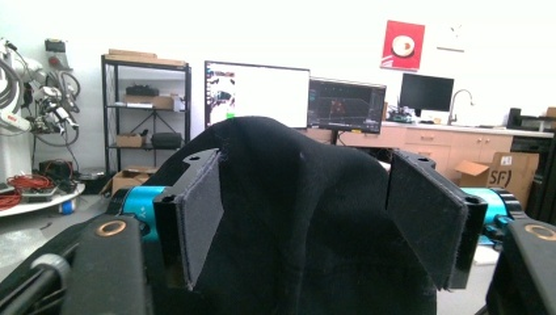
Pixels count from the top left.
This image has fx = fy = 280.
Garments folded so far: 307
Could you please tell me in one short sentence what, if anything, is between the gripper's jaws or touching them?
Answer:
A piece of black fabric is between the jaws, though I can't tell whether they are gripping it.
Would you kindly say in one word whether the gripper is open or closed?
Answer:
Open
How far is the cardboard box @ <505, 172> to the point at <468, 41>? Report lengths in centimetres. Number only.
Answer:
155
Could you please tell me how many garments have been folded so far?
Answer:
307 garments
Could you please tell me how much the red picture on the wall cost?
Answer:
The photo can't show that.
